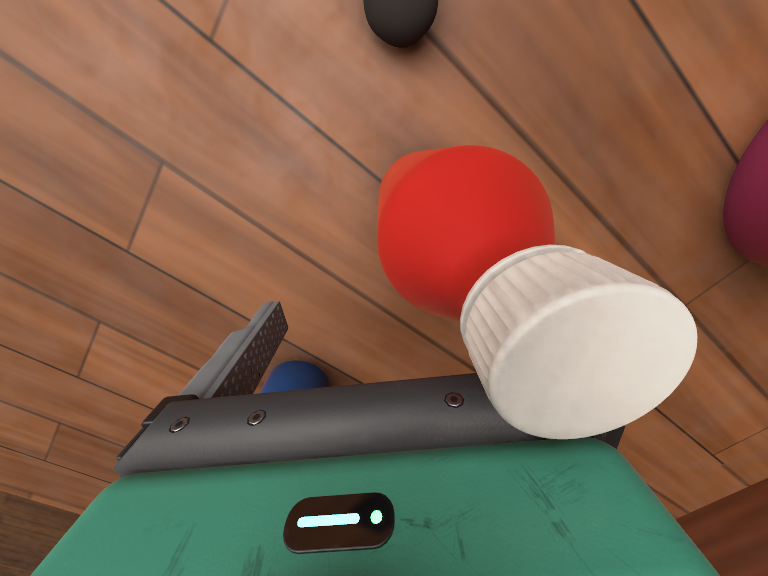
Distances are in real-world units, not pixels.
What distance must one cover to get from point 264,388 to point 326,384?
6.0 centimetres

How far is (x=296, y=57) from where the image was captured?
18.2 centimetres

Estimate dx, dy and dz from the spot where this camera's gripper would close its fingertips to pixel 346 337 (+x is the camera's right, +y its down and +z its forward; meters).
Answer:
(-0.033, 0.040, 0.115)

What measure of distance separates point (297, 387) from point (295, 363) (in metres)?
0.03

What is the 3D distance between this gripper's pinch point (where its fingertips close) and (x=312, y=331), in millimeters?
134

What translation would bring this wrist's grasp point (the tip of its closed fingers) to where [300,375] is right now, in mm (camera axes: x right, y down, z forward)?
(-77, 76, 105)

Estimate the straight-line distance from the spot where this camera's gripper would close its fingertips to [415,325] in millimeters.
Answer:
119

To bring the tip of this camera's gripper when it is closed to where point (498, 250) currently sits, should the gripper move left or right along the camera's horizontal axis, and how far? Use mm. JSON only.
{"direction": "right", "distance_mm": 30}

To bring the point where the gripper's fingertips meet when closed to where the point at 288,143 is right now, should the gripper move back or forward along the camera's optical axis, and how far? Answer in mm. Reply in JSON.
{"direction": "forward", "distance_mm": 39}

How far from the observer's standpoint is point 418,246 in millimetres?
81

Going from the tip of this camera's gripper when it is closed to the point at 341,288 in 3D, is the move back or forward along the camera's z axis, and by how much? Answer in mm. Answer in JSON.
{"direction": "forward", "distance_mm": 91}

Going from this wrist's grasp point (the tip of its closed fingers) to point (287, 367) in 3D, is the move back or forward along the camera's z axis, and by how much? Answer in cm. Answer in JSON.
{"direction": "forward", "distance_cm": 11.3}

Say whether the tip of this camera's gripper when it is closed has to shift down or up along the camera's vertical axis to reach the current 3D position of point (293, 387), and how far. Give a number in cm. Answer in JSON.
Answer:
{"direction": "down", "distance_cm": 8.2}

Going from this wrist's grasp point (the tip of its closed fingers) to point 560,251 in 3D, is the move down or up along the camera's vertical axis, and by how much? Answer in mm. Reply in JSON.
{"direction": "up", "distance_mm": 17}

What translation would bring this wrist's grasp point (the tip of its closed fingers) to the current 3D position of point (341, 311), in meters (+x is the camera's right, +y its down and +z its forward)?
(-0.036, 0.013, 0.102)

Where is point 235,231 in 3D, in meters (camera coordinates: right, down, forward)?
(-0.125, -0.048, 0.232)

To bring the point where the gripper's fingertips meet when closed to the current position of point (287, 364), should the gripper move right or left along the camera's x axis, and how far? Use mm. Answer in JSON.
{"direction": "left", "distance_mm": 94}

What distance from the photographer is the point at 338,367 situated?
0.30m

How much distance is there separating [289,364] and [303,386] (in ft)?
0.11

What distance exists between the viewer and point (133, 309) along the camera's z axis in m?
0.26
